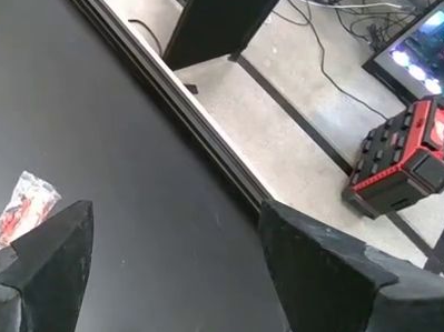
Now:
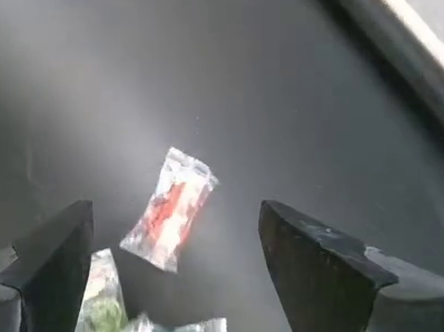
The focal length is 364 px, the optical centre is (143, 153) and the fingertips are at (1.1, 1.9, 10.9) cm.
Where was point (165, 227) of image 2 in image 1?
[16, 229]
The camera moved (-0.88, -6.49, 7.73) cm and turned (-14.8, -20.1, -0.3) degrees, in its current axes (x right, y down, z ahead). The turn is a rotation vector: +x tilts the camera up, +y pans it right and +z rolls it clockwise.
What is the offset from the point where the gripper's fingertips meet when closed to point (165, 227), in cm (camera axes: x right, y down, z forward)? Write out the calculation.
Match in image 1: (16, 229)
Lens distortion: small
With the camera's turn undone = (16, 229) rotated by (14.8, 20.1, 0.3) degrees = (150, 131)
Parallax in y = 131 − 227 = -96 px
Pixels from centre = 131 − 153 = -22 px
Depth = (focal length × move down − pixels from centre × move ahead) ÷ parallax = (364 × (-6.49) − (-22) × 7.73) ÷ (-96) = (-2362.36 − (-170.06)) ÷ (-96) = -2192.3 ÷ (-96) = 22.8 cm
Right of the camera = (x − centre x) × depth ÷ focal length = (165 − 143) × 22.8 ÷ 364 = 1.4 cm
Down from the camera = (y − centre y) × depth ÷ focal length = (227 − 153) × 22.8 ÷ 364 = 4.6 cm
Offset = (right, down, depth) − fingertips = (1.4, 4.6, 22.8) − (1.1, 1.9, 10.9) = (0.3, 2.7, 11.9) cm
Is that point where the fingertips would close? no
